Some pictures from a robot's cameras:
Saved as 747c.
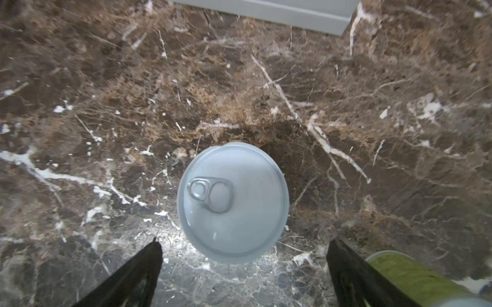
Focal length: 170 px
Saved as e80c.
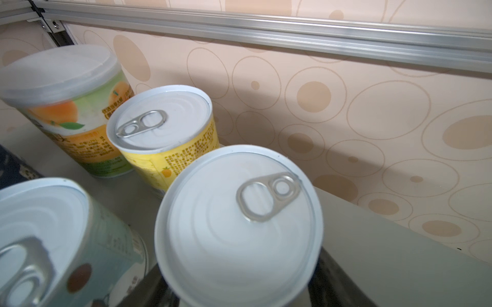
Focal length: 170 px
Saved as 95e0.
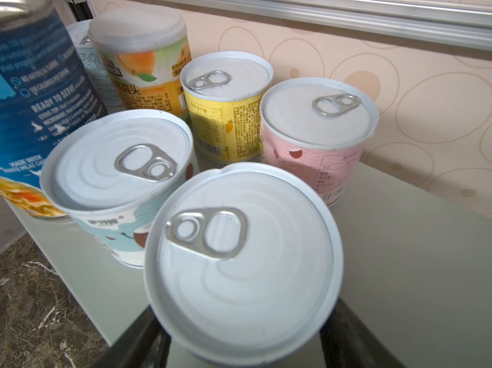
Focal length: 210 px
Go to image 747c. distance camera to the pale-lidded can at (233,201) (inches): 4.6
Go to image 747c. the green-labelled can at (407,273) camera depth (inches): 5.4
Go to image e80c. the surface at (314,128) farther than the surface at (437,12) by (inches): 6.4
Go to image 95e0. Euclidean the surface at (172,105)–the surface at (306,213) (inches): 6.3
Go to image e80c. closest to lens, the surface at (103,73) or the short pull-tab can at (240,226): short pull-tab can at (240,226)
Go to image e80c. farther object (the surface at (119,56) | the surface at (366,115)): surface at (119,56)
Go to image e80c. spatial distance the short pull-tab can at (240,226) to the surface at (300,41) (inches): 9.5
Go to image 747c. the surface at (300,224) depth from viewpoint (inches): 6.7
